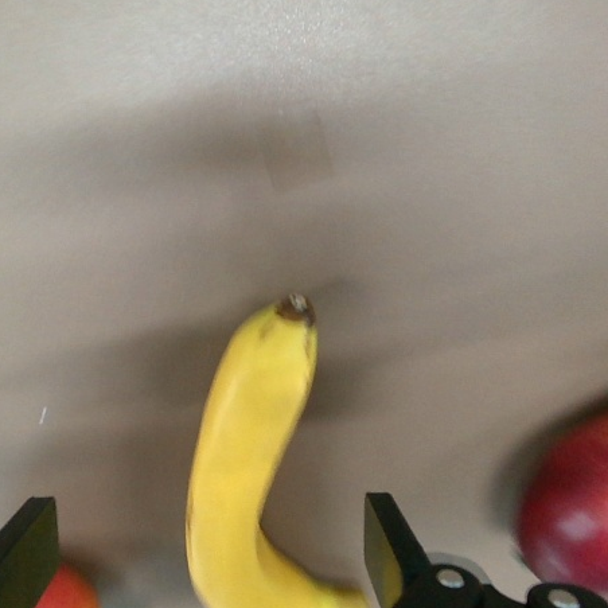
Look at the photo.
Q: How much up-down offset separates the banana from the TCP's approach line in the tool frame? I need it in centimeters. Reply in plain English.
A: Around 7.5 cm down, I think.
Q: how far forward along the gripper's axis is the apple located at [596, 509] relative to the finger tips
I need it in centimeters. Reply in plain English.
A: Close to 4.1 cm.
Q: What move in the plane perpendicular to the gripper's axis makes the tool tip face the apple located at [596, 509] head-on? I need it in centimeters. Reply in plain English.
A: I'd say 15.1 cm to the right and 2.1 cm down.
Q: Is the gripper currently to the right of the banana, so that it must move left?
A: nope
